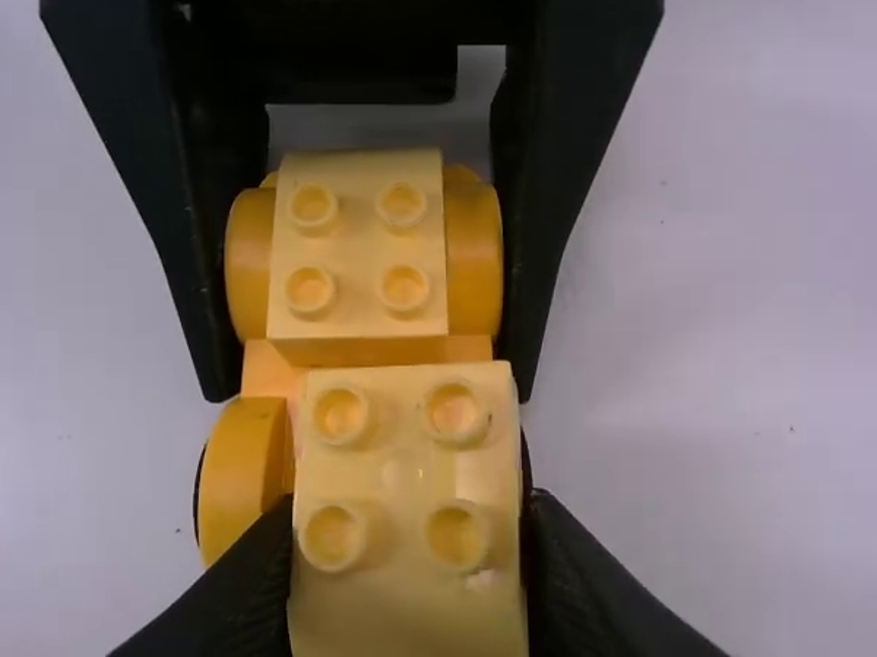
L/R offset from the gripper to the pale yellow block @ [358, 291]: left 0.009 m
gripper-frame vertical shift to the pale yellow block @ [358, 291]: up 0.035 m
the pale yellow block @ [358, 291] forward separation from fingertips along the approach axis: 0.015 m
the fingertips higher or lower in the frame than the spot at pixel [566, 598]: higher
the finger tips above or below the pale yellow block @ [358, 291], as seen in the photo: below
